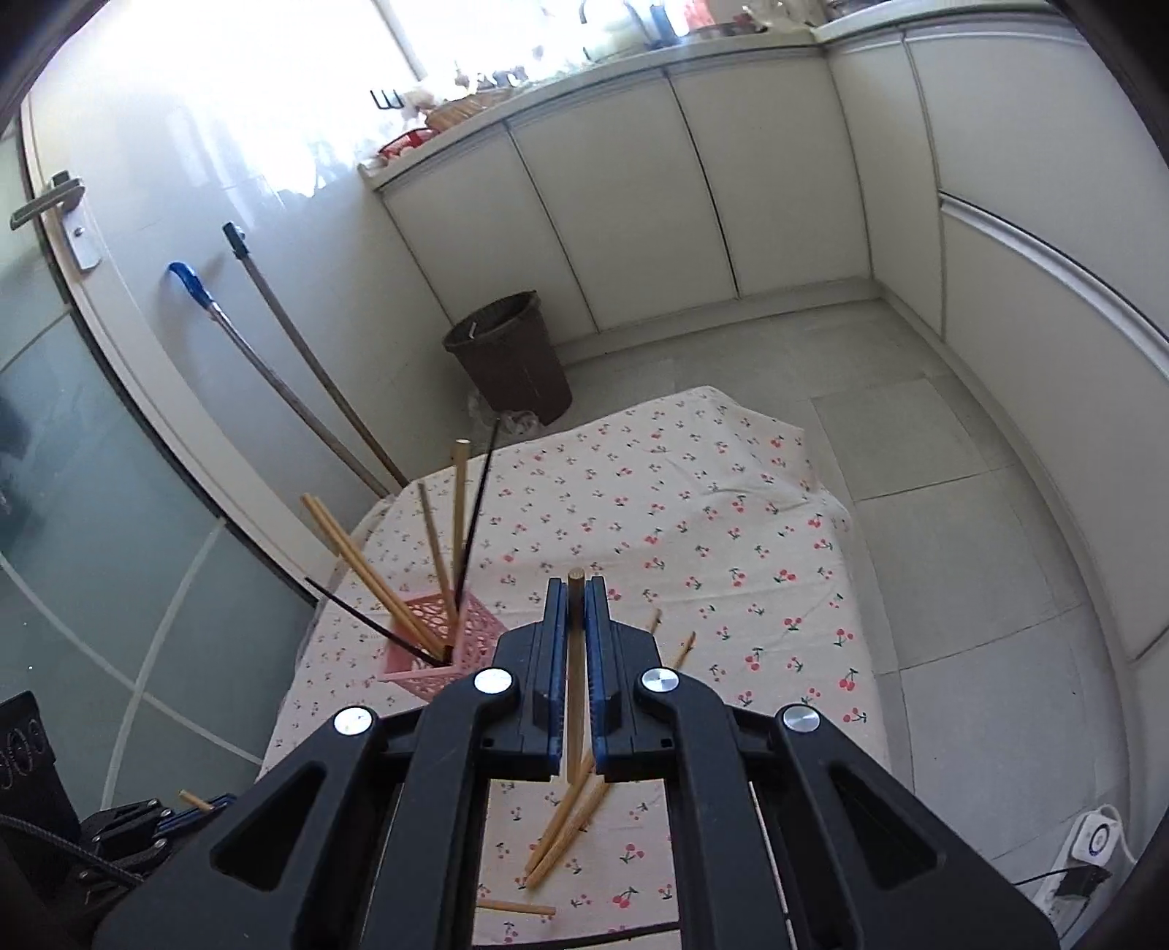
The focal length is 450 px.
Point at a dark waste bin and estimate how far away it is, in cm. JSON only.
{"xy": [501, 344], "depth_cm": 96.6}
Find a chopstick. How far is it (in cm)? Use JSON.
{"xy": [343, 542], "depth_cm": 32.4}
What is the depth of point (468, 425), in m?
1.238
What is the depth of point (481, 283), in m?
1.142
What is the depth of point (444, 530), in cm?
54.4
